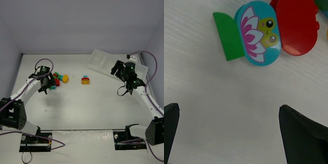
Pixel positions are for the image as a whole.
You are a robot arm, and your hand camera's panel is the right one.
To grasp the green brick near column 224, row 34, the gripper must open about 1.8cm.
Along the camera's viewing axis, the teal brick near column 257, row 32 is 17.6cm out.
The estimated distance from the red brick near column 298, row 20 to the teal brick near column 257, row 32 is 4.0cm.
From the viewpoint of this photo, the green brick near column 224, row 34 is 17.3cm away.
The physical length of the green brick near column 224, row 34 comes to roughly 4.4cm.
